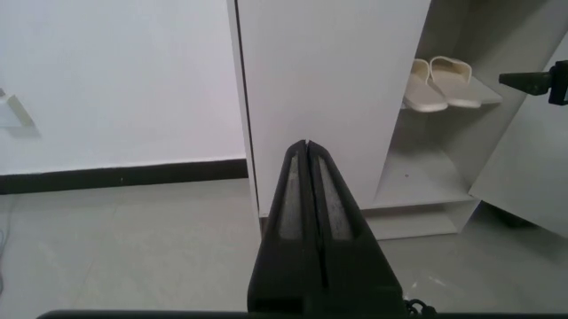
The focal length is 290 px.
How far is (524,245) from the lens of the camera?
63.1 cm

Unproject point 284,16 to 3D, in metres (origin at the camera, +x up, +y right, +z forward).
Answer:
(0.157, 0.004, 0.307)

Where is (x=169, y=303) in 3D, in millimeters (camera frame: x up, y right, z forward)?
(-261, -207, 532)

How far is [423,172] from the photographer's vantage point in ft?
1.97

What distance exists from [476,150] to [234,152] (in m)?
0.50

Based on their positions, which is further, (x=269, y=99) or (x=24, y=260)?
(x=24, y=260)

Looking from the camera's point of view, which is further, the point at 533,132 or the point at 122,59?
the point at 122,59

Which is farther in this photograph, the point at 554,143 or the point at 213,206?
the point at 213,206

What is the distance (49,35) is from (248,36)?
0.43 metres

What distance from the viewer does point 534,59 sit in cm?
40.6

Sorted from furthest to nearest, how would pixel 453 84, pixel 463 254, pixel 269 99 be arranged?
pixel 463 254 > pixel 453 84 > pixel 269 99

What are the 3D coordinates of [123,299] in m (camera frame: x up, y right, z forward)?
(-0.257, -0.294, 0.537)

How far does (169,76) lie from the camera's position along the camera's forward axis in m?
0.56

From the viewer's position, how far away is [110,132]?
24.59 inches

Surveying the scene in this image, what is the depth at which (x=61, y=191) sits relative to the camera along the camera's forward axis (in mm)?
701

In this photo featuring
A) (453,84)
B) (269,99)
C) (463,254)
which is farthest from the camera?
(463,254)

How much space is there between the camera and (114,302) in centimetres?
53.4

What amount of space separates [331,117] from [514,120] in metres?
0.29

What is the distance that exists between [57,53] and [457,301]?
88.1cm

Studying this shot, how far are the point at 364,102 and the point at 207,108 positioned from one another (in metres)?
0.35

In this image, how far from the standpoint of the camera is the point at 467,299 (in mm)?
549

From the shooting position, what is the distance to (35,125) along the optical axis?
60.0 cm

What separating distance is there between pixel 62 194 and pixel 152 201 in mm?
227
